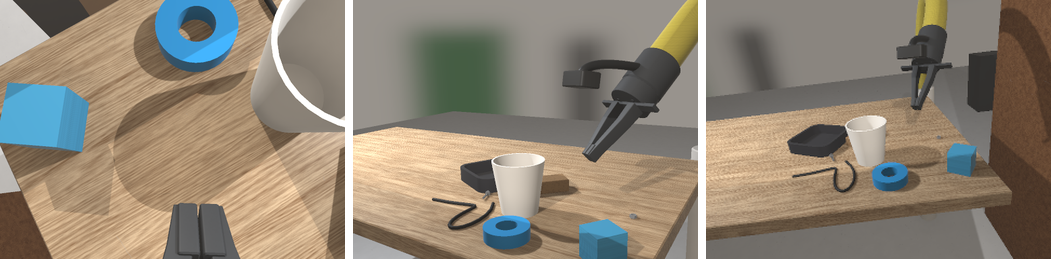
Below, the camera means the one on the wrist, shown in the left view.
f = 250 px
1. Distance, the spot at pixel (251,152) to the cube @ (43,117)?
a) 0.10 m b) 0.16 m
b)
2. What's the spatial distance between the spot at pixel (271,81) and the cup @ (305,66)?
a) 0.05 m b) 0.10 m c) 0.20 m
b)
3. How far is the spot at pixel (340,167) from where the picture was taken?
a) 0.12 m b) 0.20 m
b)
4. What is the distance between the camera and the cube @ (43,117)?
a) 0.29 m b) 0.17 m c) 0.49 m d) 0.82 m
b)
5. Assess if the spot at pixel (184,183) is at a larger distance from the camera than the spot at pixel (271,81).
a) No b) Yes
b)
